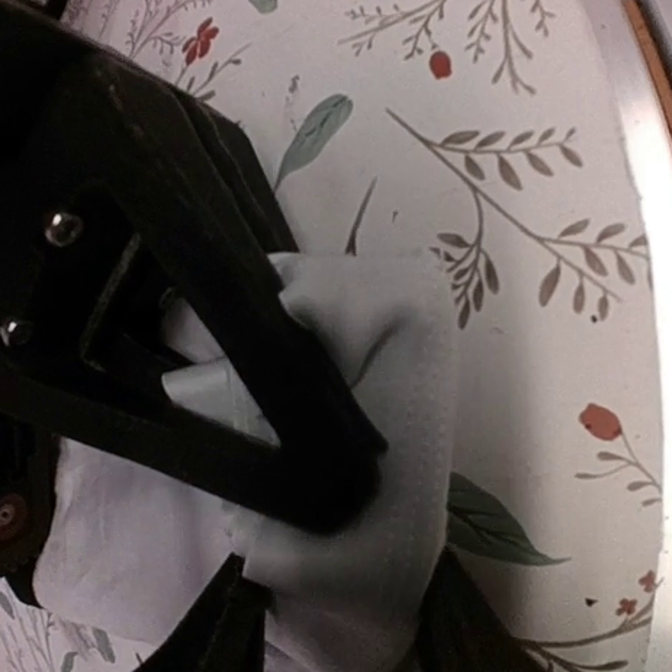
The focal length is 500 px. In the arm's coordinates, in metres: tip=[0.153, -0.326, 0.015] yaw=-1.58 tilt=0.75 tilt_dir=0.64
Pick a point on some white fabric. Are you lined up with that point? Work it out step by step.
White fabric: at (138, 540)
Where the gripper would land if lowered straight down: (341, 566)
Offset right in the picture ≈ -0.059 m
Offset up in the picture ≈ -0.006 m (measured in the arm's xy plane; from this camera angle, the point appears above the landing spot)
Picture right, in the arm's axes = (cos(yaw), sin(yaw)) = (cos(-1.58), sin(-1.58)) = (-0.009, -1.000)
Picture up, in the arm's axes = (-sin(yaw), cos(yaw)) = (1.000, -0.009)
Move = offset right × picture right + offset up × picture up = -0.059 × (-0.009, -1.000) + (-0.006) × (1.000, -0.009) = (-0.005, 0.059) m
Goal = tip + move = (0.153, -0.326) + (-0.005, 0.059) = (0.148, -0.267) m
Length of the move = √((-0.005)² + 0.059²) = 0.059 m
Lined up (within 0.02 m)? 0.059 ≥ 0.02, so no
